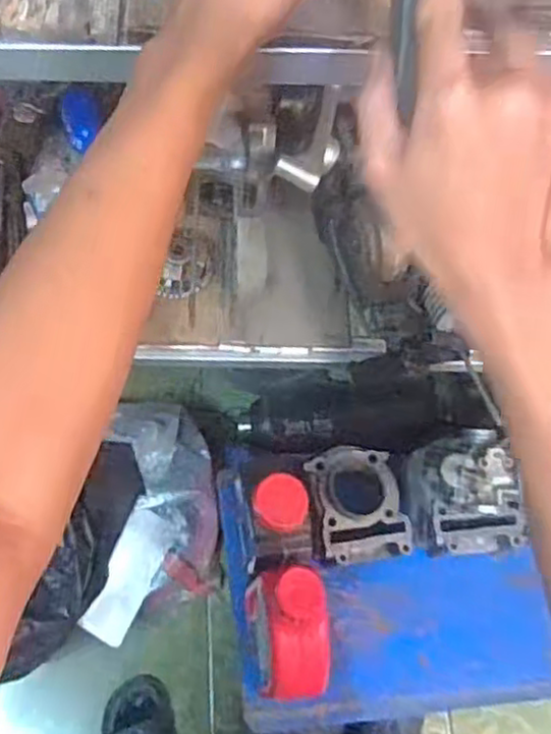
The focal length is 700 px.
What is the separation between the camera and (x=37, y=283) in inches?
11.86

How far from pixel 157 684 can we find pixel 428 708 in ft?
1.735

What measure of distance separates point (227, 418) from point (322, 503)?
556 millimetres

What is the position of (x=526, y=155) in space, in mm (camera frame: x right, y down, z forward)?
(103, -89, 296)

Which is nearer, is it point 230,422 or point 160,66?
point 160,66

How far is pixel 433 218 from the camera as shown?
0.314m

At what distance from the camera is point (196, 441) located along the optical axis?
4.015ft

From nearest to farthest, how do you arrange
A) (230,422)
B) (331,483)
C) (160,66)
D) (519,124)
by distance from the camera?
(519,124) < (160,66) < (331,483) < (230,422)

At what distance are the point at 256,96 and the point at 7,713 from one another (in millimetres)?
1059

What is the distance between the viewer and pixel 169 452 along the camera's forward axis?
1193mm

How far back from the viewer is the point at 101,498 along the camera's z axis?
1153 millimetres

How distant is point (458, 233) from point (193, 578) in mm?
1074

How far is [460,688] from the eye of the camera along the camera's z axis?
35.11 inches

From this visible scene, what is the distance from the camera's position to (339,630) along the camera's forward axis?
882 millimetres

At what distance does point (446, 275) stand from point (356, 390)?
997 mm

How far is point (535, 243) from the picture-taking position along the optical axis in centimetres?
31.6

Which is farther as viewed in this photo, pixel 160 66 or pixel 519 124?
pixel 160 66

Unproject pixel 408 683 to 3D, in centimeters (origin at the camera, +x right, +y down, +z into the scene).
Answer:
(14.1, 34.5, 88.9)

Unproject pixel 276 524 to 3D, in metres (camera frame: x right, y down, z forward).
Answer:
(-0.003, 0.147, 0.719)

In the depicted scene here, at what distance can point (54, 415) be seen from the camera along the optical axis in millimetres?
305

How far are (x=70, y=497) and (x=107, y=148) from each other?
0.163 metres

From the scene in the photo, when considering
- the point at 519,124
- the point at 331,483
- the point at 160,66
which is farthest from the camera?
the point at 331,483

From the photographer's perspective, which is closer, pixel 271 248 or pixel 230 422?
pixel 271 248
